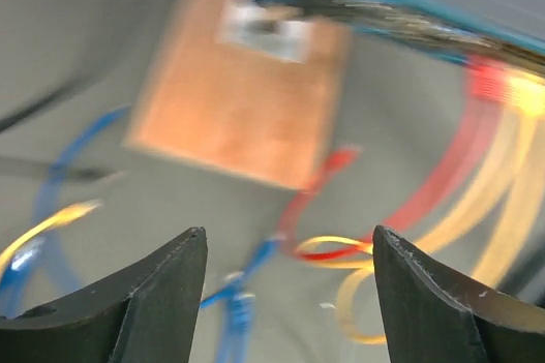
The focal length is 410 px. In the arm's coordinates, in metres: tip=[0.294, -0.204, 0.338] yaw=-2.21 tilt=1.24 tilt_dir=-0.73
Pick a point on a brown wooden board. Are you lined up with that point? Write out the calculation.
Brown wooden board: pixel (229, 107)
Spot straight below the gripper: (217, 302)
Error right in the image ≈ -0.001 m
Error up in the image ≈ 0.233 m
Image right, in the arm's axes = (cos(yaw), sin(yaw)) = (cos(-2.21), sin(-2.21)) = (-0.597, -0.803)
Image up, in the arm's axes = (-sin(yaw), cos(yaw)) = (0.803, -0.597)
Move = error right · image right + error up · image up = -0.001 · (-0.597, -0.803) + 0.233 · (0.803, -0.597) = (0.188, -0.138) m
Target = tip + move = (0.294, -0.204) + (0.188, -0.138) = (0.482, -0.342) m
Distance to move = √(0.188² + (-0.138)²) = 0.233 m
Lined up (within 0.02 m)? 0.233 ≥ 0.02, so no
